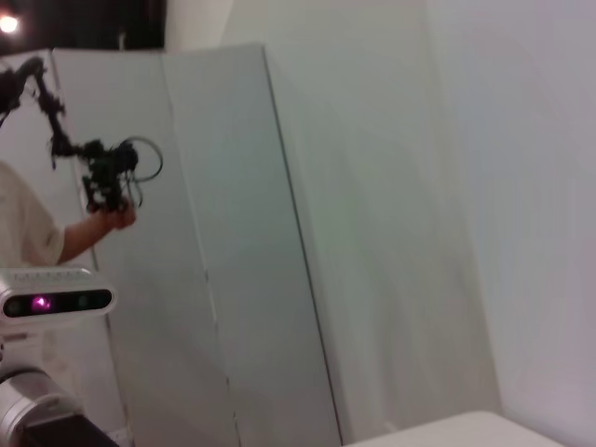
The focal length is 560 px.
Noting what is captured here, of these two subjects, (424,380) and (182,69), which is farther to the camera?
(182,69)

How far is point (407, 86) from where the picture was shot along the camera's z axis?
91.6cm

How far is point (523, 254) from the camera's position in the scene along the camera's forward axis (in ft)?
2.284

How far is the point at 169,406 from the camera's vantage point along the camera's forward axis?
162.5 cm

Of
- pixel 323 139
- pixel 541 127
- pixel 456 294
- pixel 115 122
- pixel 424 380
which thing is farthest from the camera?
pixel 115 122

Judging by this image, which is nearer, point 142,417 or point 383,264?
point 383,264

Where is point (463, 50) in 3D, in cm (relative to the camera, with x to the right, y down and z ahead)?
(20.6, -22.6, 73.7)

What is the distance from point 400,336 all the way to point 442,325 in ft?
0.596

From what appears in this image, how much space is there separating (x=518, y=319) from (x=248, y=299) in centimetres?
100.5

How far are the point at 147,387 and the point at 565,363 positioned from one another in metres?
1.251

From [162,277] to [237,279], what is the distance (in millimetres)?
210

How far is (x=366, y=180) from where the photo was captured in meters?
1.134

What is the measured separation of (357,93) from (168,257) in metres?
0.790

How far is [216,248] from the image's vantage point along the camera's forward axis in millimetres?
1619

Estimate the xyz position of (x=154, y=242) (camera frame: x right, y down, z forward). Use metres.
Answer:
(-0.426, 0.050, 1.602)

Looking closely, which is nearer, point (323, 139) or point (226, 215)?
point (323, 139)

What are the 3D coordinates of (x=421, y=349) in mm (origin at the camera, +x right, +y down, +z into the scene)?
(217, 231, 1050)

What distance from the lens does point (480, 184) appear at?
2.471 feet

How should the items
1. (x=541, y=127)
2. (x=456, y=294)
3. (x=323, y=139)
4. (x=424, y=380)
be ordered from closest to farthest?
(x=541, y=127) → (x=456, y=294) → (x=424, y=380) → (x=323, y=139)

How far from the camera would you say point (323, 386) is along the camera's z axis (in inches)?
65.32

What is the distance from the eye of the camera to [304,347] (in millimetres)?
1659

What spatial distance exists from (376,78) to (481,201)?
0.358 m

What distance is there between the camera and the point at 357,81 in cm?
108.6
